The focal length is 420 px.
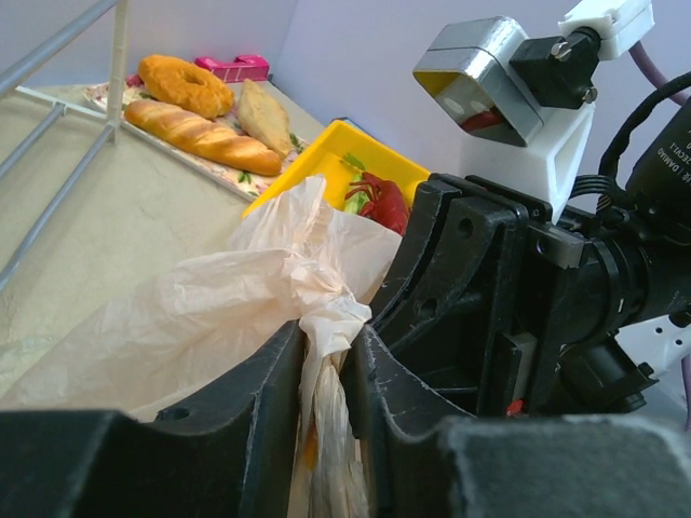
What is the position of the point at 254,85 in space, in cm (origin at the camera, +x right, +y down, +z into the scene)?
(-16.2, -29.1, 68.9)

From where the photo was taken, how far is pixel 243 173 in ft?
2.00

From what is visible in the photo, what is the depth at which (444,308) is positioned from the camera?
0.15m

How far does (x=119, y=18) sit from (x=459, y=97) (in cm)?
45.5

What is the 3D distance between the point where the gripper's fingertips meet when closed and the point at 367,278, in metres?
0.05

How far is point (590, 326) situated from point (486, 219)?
0.08 meters

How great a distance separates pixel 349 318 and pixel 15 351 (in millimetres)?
334

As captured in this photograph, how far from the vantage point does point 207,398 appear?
82 millimetres

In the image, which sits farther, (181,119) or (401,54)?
(401,54)

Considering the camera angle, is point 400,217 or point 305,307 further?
point 400,217

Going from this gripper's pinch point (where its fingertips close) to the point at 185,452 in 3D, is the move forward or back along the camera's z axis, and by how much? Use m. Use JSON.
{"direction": "back", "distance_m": 0.102}

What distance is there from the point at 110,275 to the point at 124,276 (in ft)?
0.04

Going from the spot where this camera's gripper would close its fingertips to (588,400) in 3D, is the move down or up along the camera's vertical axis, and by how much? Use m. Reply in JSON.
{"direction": "down", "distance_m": 0.125}

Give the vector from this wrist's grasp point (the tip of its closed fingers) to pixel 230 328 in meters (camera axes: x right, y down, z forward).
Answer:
(-0.039, 0.001, 0.013)

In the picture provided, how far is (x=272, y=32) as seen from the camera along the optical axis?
2.783 feet

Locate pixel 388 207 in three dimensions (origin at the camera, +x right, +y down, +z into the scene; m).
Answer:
(0.052, -0.080, 0.616)

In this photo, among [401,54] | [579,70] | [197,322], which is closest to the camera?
[579,70]

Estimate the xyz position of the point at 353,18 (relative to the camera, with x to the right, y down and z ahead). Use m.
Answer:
(0.002, -0.465, 0.797)

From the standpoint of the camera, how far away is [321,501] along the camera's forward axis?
0.392 feet

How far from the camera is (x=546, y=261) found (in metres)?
0.15

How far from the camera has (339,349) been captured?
0.427ft

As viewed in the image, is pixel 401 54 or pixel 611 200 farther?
pixel 401 54

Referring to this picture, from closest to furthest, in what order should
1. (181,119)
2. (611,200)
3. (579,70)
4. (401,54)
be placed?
(579,70), (611,200), (181,119), (401,54)

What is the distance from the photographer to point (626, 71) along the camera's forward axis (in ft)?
1.97

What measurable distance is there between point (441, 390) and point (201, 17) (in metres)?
0.76

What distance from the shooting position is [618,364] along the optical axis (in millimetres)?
429

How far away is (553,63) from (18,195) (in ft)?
1.65
